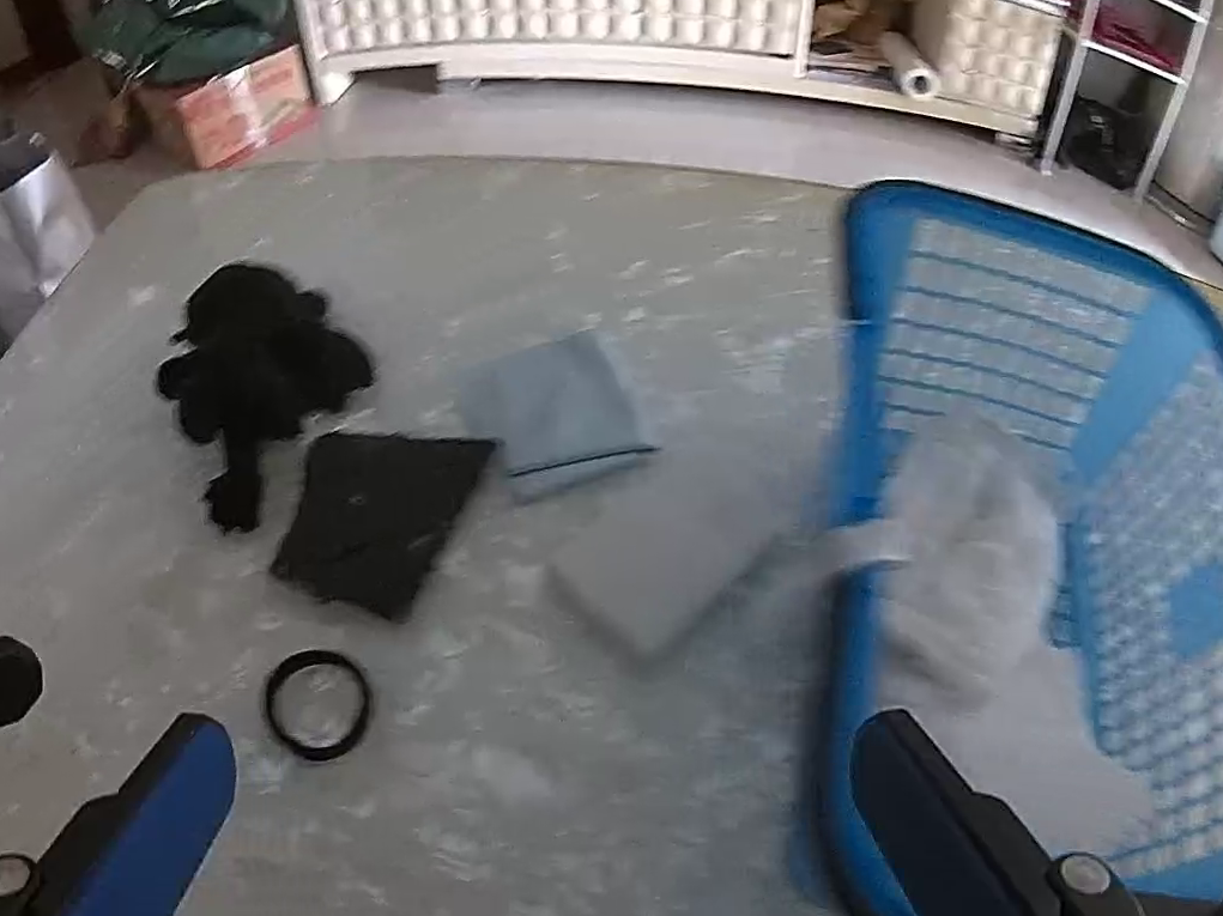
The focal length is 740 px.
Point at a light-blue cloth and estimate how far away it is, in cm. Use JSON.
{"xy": [556, 406], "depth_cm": 35.7}
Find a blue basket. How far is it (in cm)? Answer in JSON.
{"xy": [1089, 314], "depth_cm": 22.5}
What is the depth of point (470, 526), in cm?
32.4
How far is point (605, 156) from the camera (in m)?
1.268
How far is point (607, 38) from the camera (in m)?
1.315
